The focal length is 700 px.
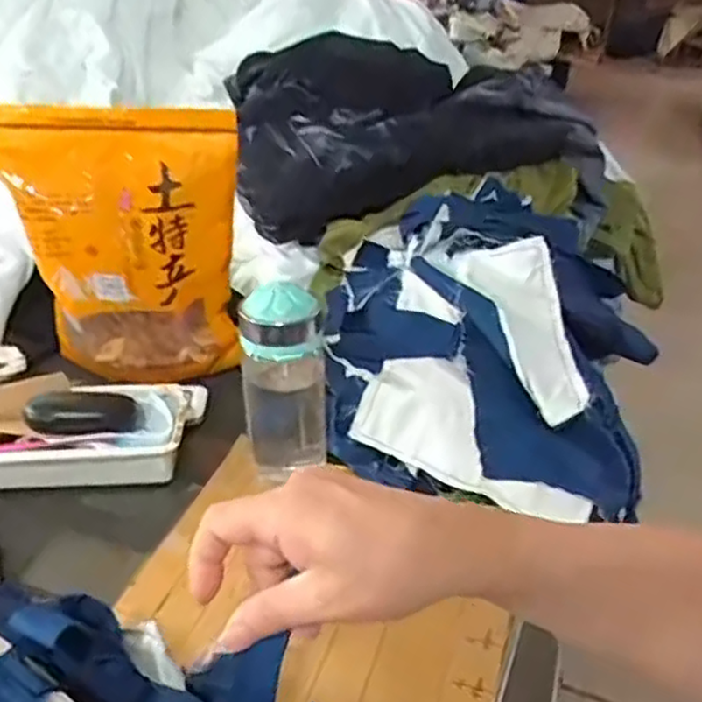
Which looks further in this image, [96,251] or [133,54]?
[133,54]

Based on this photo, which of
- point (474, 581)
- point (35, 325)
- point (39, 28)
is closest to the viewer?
point (474, 581)

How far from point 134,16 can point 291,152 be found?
391 millimetres

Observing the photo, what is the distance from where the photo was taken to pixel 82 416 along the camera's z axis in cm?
62.2

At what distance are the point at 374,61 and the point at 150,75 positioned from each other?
33.3 cm

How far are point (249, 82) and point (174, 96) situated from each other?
126 mm

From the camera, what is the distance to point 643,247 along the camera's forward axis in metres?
1.114

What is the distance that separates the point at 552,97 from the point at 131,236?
67.2cm

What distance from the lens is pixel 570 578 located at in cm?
31.7

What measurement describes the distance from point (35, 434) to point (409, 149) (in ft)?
1.735

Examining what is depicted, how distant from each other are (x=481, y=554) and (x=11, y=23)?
3.143 feet

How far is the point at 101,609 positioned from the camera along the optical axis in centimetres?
37.7

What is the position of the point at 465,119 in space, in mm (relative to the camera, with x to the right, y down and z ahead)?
(152, -309, 936)

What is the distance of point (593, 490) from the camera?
0.583 meters

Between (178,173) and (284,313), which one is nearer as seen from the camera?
(284,313)

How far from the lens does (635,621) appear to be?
332 millimetres

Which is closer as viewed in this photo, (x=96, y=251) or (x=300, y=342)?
(x=300, y=342)

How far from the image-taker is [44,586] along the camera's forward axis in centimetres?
52.7

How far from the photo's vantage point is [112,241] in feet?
2.055

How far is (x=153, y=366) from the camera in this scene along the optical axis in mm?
748

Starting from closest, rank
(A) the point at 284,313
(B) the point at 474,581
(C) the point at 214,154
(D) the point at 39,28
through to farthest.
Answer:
(B) the point at 474,581
(A) the point at 284,313
(C) the point at 214,154
(D) the point at 39,28

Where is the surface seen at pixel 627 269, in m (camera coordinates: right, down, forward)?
(0.455, -0.135, 1.156)

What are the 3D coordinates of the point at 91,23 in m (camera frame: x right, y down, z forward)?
(-0.360, -0.454, 0.972)
